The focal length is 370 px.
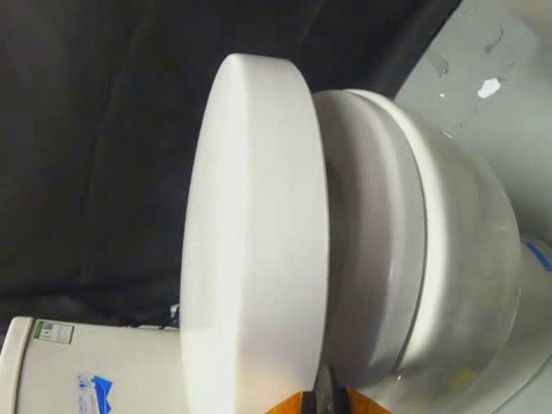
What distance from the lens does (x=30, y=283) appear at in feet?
3.73

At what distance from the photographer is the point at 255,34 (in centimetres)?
98.5

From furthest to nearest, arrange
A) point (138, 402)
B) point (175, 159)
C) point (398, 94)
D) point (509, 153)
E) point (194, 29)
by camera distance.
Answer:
point (398, 94) → point (175, 159) → point (194, 29) → point (509, 153) → point (138, 402)

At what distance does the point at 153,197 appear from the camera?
46.34 inches

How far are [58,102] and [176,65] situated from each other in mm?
356

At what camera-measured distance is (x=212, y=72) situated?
1012 millimetres

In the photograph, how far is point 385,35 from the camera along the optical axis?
1123 millimetres

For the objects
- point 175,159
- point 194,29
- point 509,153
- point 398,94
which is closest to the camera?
point 509,153

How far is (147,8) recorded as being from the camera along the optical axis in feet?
2.69

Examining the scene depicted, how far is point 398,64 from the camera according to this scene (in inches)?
48.13

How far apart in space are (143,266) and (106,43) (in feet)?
2.92

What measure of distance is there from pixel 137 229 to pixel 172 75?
58.7 centimetres

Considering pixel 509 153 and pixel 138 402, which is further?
pixel 509 153

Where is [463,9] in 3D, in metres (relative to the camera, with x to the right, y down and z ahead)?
(0.679, -0.905, 1.112)

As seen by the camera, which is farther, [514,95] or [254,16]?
[254,16]

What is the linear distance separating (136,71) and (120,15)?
19.9 centimetres

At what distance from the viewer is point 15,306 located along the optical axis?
1.09 meters

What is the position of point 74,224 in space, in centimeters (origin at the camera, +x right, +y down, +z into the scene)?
(-66.8, 5.0, 110.3)

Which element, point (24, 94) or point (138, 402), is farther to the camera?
point (24, 94)

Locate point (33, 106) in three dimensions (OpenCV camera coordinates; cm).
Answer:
(-68.7, -33.6, 83.9)

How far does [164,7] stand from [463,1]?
1.11 m

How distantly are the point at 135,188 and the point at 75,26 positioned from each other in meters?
0.61

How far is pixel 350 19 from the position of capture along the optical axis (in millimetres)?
1048
